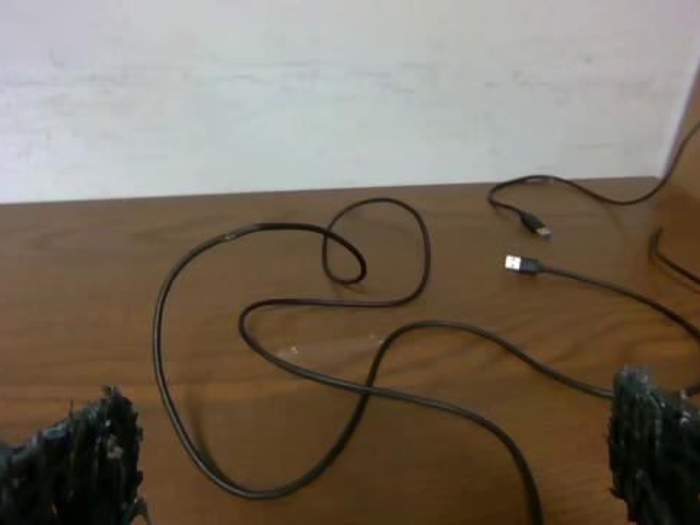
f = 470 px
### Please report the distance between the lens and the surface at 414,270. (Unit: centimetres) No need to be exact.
The surface at 414,270 sits about 46 cm away.

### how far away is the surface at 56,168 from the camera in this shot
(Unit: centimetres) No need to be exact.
57 cm from the camera.

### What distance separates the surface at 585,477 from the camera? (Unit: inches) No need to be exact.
About 11 in from the camera.

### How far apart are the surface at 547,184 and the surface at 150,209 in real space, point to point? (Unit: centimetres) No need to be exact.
I get 51 cm.

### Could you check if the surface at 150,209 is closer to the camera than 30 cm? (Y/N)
N.

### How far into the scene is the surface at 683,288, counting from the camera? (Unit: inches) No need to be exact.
It's 17 in away.

